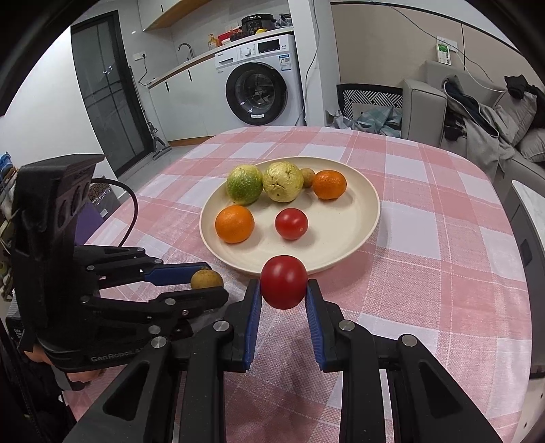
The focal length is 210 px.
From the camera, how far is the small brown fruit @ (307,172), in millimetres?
251mm
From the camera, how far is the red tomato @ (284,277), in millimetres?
109mm
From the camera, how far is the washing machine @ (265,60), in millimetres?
964mm
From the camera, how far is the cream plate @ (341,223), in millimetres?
215mm
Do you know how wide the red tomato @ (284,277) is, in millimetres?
26mm
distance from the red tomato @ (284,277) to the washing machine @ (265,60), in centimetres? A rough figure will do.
141cm
